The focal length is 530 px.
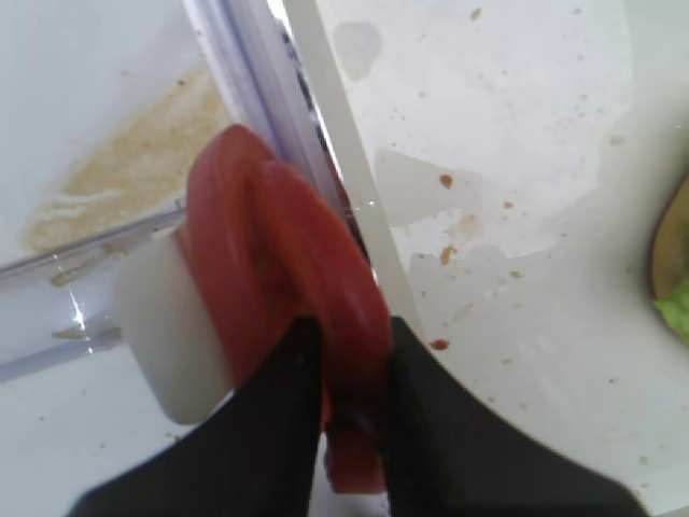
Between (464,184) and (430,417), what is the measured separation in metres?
0.093

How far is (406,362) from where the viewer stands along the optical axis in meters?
0.094

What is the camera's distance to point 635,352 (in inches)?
6.94

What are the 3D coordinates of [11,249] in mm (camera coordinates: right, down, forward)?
(-99, 5, 157)

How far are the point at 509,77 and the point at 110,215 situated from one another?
12.1 centimetres

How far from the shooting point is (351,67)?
0.144m

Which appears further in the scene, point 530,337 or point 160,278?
point 530,337

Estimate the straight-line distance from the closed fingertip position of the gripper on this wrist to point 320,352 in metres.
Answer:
0.015

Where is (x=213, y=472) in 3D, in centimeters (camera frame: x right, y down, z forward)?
(-1.5, 2.7, 6.1)

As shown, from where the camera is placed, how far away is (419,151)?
0.152 m

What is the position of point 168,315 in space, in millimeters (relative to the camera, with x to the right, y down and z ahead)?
(-35, 16, 106)

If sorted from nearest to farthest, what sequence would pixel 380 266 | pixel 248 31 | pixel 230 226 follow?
pixel 230 226, pixel 248 31, pixel 380 266

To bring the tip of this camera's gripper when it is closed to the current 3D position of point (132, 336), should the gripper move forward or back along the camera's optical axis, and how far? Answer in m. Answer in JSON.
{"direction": "back", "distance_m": 0.020}

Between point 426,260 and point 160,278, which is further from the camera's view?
point 426,260

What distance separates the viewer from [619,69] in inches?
5.83

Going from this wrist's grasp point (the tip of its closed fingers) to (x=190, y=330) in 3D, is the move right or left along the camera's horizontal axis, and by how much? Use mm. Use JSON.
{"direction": "left", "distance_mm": 33}

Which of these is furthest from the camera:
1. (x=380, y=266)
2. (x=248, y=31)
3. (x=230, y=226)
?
(x=380, y=266)

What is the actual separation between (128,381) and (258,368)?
0.100 m

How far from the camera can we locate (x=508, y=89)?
0.148m

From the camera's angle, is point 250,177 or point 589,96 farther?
point 589,96

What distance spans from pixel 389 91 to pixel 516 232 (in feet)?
0.190

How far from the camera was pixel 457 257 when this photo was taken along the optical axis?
0.163 meters

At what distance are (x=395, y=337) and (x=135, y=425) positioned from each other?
0.383ft

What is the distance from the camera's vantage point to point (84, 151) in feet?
0.490

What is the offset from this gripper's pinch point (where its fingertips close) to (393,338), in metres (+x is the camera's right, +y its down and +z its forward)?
(0.008, -0.007, -0.018)

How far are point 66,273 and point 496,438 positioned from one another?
5.45 inches

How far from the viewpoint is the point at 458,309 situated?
169 millimetres
